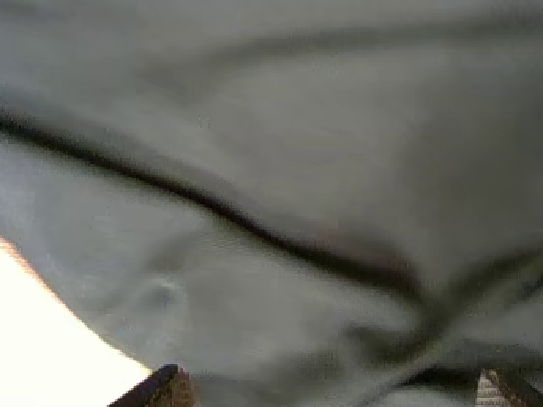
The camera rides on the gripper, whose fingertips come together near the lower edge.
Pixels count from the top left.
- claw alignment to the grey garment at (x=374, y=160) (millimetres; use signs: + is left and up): [-16, 2]
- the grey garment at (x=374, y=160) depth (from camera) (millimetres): 209
